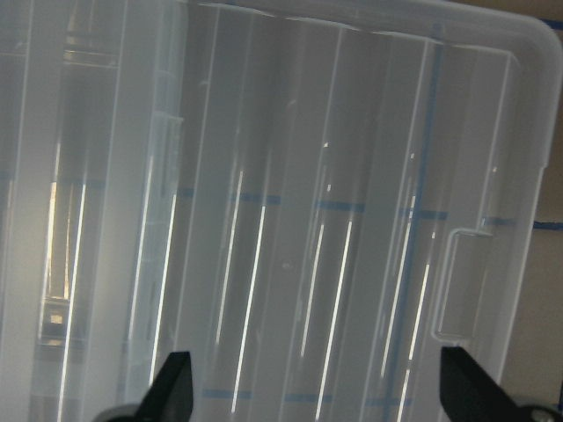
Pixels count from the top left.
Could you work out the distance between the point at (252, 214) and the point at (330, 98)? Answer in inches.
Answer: 6.3
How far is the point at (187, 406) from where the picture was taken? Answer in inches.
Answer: 5.5
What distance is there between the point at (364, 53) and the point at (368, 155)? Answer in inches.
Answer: 4.5
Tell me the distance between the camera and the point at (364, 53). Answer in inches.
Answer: 18.2
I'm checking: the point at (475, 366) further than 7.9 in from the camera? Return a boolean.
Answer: false
